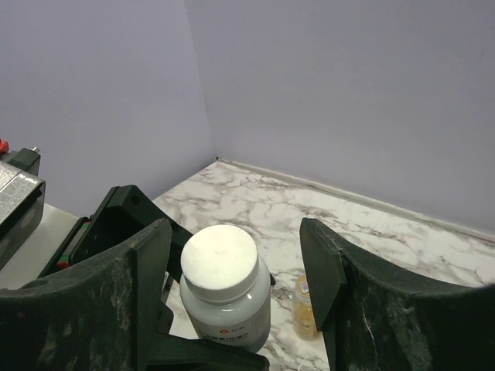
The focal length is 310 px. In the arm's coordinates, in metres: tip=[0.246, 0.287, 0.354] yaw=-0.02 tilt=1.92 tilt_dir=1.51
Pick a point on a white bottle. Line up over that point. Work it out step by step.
White bottle: pixel (226, 277)
Going straight down, the gripper lands at: (238, 244)
Gap right in the image ≈ -0.006 m
Gap up in the image ≈ -0.016 m
Image right, in the arm's axes = (cos(yaw), sin(yaw)) = (cos(-0.02), sin(-0.02)) = (1.000, -0.020)
Image up, in the arm's axes = (-sin(yaw), cos(yaw)) = (0.020, 1.000)
Move = gap right × image right + gap up × image up = -0.006 × (1.000, -0.020) + (-0.016) × (0.020, 1.000) = (-0.006, -0.016) m
New position = tip + move = (0.246, 0.287) + (-0.006, -0.016) = (0.240, 0.271) m
Length of the move = √((-0.006)² + (-0.016)²) = 0.017 m
Lined up already (within 0.02 m)? 0.017 < 0.02, so yes
